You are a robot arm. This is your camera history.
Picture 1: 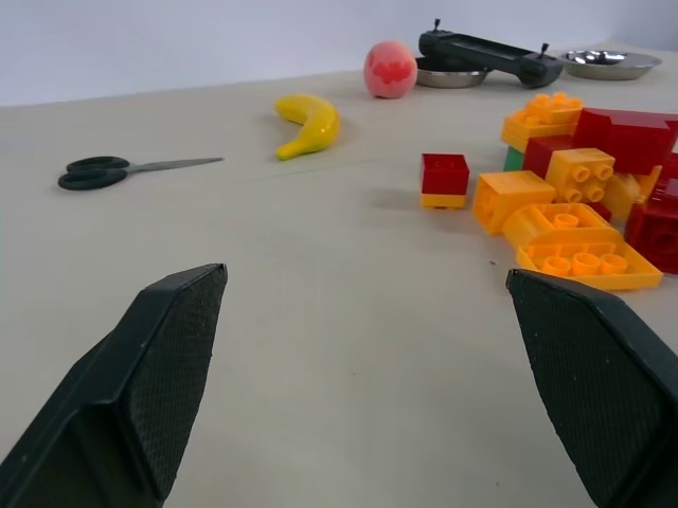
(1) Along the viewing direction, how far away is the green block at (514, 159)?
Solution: It's roughly 328 millimeters from the lens.
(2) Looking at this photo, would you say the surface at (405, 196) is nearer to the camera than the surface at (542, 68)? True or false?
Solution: True
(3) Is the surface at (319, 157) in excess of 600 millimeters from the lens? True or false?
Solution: False
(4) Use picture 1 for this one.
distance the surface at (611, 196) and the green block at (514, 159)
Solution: 77 millimeters or so.
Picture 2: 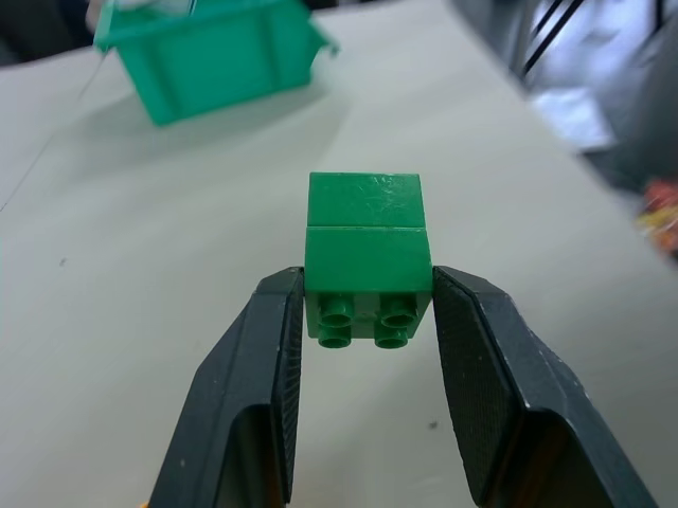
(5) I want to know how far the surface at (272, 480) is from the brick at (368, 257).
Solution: ~51 millimeters
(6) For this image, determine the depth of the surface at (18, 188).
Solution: It's roughly 339 millimeters from the lens.
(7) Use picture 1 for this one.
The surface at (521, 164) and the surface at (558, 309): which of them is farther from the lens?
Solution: The surface at (521, 164) lies farther out.
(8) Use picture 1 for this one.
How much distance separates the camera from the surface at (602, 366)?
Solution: It's about 68 millimeters away.
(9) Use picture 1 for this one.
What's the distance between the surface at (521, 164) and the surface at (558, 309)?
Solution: 270 millimeters or so.
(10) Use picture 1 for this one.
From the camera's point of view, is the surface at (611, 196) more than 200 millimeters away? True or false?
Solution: True
